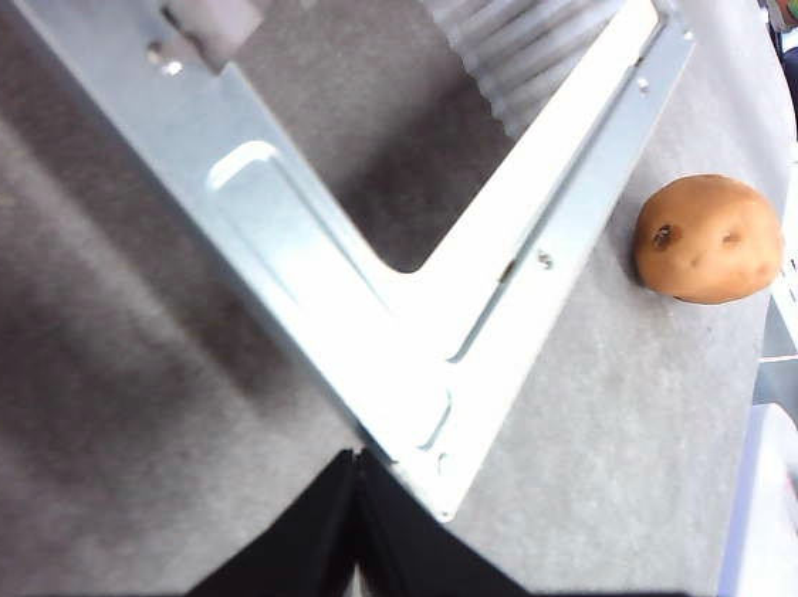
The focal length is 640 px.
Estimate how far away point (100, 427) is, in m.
0.140
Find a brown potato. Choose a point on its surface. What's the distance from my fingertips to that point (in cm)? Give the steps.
Where the fingertips would meet: pixel (359, 495), depth ~ 12.3 cm
Brown potato: pixel (707, 240), depth ~ 29.7 cm
Forward = object depth - fingertip depth = 29.7 - 12.3 = 17.4 cm
Right of the fingertips ~ 16.1 cm
Down from the fingertips ~ -7.6 cm
Distance = sqrt(forward**2 + right**2 + down**2) = sqrt(17.4**2 + 16.1**2 + (-7.6)**2) = 24.9 cm
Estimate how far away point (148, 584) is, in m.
0.142
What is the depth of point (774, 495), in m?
0.419
